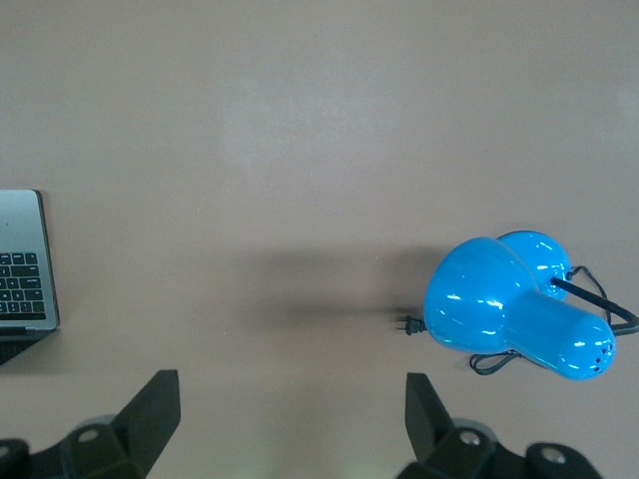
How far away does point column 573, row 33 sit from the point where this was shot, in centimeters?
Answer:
51.5
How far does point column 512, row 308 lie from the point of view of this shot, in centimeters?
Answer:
31.7
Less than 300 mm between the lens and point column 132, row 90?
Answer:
No.
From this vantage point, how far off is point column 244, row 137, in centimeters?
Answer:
54.1
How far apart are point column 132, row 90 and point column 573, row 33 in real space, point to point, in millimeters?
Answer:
606
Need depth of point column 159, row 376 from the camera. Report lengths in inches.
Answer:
5.5
